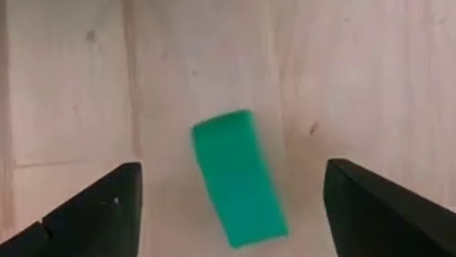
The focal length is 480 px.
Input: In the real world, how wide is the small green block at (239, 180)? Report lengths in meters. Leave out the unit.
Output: 0.018
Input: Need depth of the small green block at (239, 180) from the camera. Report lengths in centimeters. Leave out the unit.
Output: 13.1
